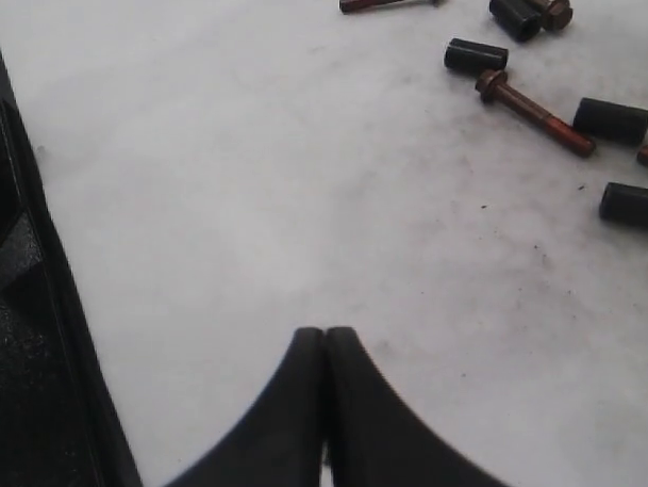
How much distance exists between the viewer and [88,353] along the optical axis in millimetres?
277

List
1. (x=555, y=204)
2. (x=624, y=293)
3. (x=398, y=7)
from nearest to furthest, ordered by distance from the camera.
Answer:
1. (x=624, y=293)
2. (x=555, y=204)
3. (x=398, y=7)

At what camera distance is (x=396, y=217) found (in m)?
0.28

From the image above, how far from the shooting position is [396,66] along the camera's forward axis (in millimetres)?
344

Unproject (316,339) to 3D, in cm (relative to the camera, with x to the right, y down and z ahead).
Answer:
(-0.2, 2.0, 10.9)

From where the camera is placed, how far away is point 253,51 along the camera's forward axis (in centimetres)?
38.1

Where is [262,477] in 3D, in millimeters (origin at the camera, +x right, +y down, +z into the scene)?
(-7, 28, 65)

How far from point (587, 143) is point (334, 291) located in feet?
0.51

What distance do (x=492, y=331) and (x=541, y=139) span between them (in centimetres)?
11.9

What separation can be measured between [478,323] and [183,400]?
14.5cm

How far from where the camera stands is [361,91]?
13.35 inches

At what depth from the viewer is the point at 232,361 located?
26.0cm

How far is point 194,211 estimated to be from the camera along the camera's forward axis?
1.028ft

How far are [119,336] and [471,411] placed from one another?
18.1 cm

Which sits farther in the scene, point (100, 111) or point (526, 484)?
point (100, 111)

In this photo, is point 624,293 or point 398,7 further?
point 398,7

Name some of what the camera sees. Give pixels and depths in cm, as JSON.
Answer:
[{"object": "bench", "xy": [248, 203], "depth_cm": 30.9}]

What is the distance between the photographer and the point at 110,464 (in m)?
0.24
